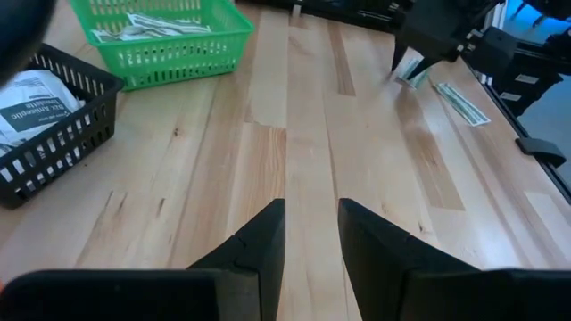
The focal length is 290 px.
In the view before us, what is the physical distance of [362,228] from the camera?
8.1 cm

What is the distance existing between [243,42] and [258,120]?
0.296 feet

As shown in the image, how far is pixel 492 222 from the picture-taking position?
0.276 m

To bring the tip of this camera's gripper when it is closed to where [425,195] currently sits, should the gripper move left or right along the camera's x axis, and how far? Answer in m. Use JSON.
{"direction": "right", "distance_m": 0.124}

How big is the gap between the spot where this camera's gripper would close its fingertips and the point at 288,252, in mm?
113

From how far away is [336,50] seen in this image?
43.8 cm

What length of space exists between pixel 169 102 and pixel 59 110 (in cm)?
9.4

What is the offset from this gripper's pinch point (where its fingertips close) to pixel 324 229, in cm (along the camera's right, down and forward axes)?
(1.9, 3.4, 12.2)

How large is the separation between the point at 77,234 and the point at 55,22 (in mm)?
287

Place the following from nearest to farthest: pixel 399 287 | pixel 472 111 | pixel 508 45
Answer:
pixel 399 287, pixel 508 45, pixel 472 111

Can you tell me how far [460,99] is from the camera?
0.417 metres

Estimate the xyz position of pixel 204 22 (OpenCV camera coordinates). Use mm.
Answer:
(-106, -181, 369)

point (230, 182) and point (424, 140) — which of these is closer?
point (230, 182)

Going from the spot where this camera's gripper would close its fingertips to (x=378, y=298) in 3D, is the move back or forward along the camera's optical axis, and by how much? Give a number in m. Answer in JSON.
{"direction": "back", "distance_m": 0.038}

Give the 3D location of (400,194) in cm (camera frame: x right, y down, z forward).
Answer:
(10.7, 3.0, 27.4)

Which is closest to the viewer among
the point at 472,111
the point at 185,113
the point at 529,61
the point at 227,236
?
the point at 227,236

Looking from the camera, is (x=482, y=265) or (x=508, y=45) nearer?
(x=482, y=265)

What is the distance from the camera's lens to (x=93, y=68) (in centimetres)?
21.5

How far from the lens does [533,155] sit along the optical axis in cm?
36.3

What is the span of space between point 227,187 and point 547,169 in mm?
385

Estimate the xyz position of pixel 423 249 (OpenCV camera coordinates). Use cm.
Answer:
(3.2, 2.0, 6.7)

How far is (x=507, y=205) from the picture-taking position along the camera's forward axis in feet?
0.968

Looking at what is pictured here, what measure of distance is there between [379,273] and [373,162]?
23.5 cm

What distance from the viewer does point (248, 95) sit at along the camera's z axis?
0.323 metres

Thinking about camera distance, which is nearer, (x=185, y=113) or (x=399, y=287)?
(x=399, y=287)

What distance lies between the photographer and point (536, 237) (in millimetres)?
275

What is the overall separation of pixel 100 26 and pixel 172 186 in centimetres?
21.7
